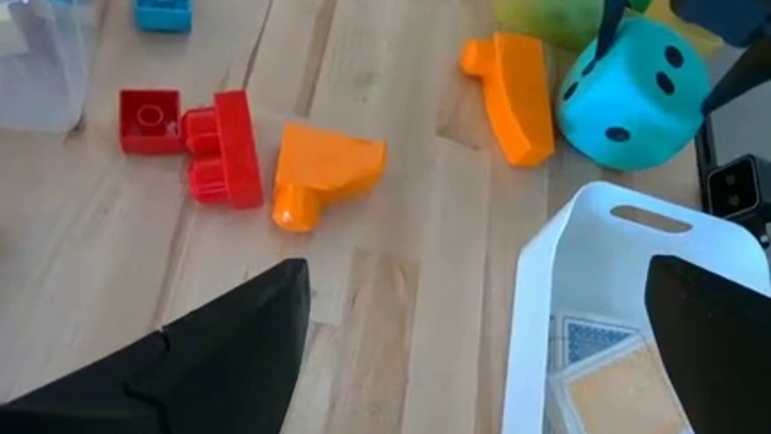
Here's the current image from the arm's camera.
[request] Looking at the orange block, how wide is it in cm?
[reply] 5cm
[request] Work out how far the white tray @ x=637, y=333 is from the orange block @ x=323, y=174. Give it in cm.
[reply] 22cm
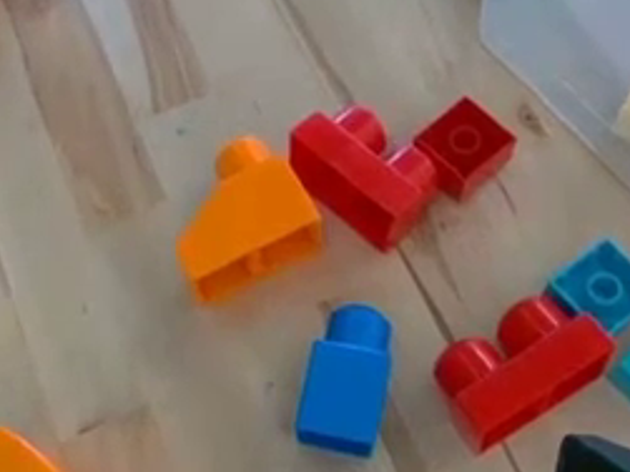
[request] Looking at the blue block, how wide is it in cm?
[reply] 3cm
